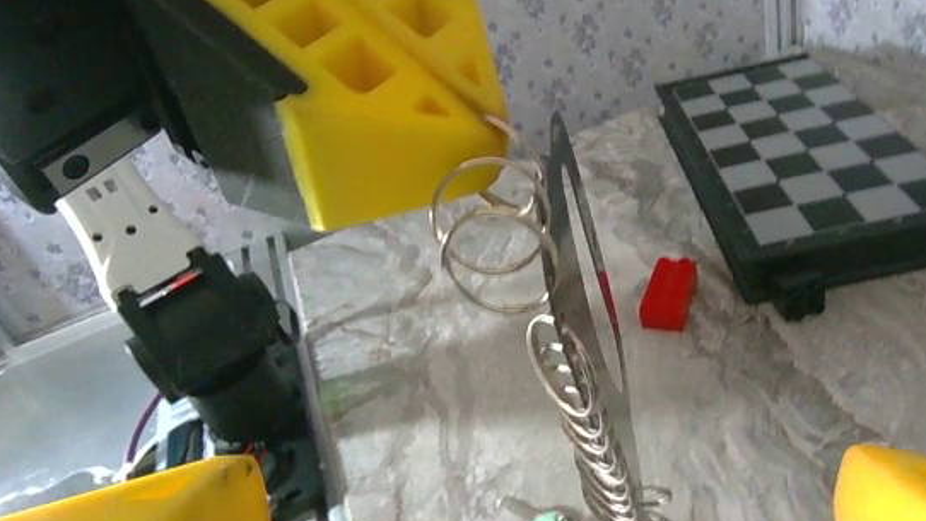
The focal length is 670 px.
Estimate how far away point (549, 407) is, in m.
0.466
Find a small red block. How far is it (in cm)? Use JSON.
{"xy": [665, 306], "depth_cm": 49.7}
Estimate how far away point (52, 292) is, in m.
0.703
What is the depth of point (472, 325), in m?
0.558
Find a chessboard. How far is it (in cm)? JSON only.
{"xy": [817, 197], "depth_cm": 53.0}
